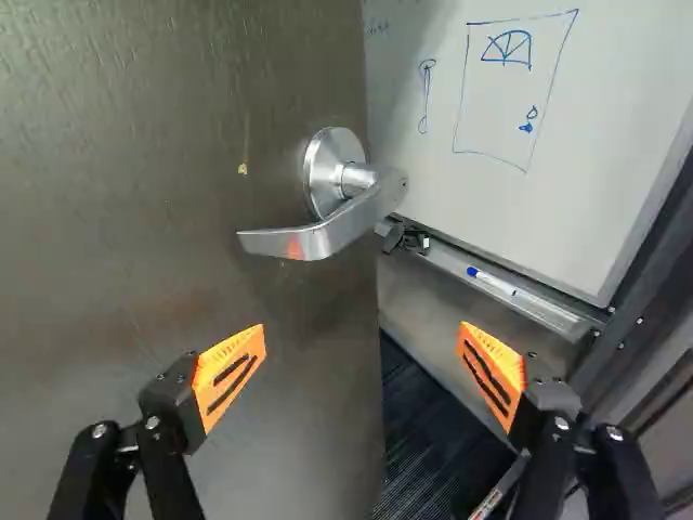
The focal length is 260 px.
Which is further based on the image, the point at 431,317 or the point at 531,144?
the point at 431,317

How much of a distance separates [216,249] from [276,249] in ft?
0.152

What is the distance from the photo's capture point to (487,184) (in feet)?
1.857

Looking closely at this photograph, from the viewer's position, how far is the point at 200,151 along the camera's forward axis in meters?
0.160

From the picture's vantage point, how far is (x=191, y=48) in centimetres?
14.2

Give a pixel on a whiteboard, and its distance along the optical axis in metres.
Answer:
(606,120), 0.376 metres

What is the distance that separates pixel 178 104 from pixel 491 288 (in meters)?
0.633

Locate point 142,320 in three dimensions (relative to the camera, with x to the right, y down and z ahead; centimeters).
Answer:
(-13.4, 3.1, 16.1)

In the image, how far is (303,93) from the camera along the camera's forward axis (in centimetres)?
20.8

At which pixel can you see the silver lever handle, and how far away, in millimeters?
(326, 232), 172 millimeters

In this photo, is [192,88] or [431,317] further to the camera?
[431,317]

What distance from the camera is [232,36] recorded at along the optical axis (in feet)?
0.512

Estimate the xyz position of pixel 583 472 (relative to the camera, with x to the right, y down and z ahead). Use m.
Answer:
(0.094, 0.084, 0.103)

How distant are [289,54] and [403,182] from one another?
0.419ft

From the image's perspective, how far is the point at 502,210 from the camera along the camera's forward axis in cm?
56.2

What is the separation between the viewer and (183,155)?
6.07 inches

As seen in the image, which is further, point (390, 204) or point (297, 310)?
point (297, 310)

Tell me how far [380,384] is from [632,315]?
471mm

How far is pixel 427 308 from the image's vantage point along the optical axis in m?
1.075
